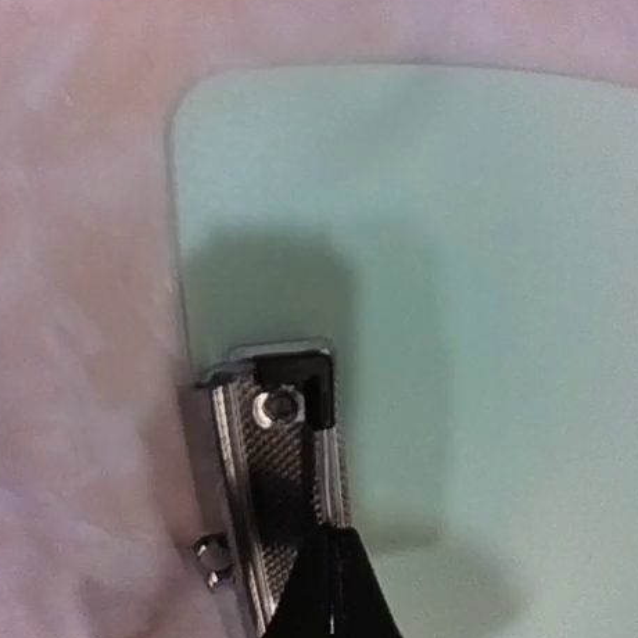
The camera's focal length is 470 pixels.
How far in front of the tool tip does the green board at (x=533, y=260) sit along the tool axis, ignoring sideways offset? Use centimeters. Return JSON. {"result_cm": 4}
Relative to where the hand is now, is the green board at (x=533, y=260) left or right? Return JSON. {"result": "right"}
